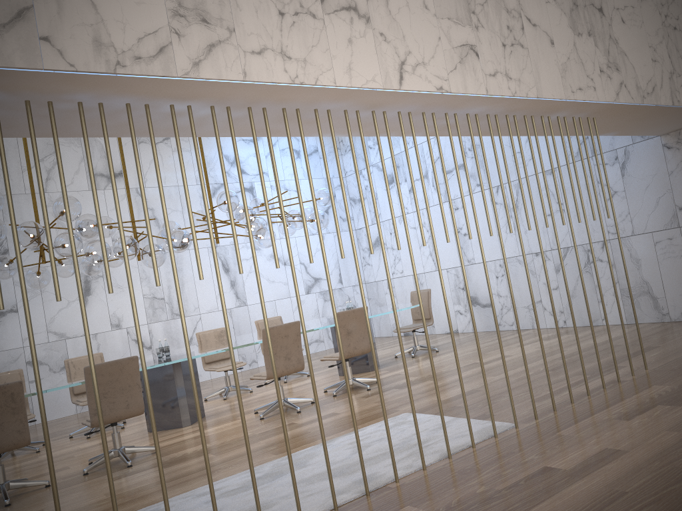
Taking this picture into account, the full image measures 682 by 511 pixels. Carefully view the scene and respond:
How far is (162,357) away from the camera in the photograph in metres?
7.13

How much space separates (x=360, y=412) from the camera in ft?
19.7

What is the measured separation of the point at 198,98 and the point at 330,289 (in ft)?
4.51

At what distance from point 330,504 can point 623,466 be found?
1.70 m

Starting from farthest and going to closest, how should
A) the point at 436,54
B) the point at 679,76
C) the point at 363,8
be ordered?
the point at 679,76, the point at 436,54, the point at 363,8

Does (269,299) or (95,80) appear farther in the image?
(269,299)

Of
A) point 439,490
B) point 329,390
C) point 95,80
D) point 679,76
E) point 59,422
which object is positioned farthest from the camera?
point 59,422

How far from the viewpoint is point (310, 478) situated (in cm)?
410

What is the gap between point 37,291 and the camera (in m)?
9.72

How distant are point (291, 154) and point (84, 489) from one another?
346 centimetres

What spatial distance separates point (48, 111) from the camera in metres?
2.91

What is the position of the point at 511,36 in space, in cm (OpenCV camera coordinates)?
(135, -174, 468)

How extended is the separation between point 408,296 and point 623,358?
6308 millimetres

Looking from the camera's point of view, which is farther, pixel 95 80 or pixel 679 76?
pixel 679 76

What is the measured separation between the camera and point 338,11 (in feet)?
12.1

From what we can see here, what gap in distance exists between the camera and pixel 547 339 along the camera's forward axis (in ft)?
28.1

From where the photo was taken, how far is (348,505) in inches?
139

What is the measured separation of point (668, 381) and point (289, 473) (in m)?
3.26

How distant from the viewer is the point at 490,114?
5.03 m

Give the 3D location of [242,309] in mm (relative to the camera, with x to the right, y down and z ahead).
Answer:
(-1961, 1076, 11710)

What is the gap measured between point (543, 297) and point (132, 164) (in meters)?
7.65

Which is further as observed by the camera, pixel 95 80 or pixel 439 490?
pixel 439 490

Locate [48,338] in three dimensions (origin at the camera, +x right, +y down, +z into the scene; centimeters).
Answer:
(-480, 136, 971)
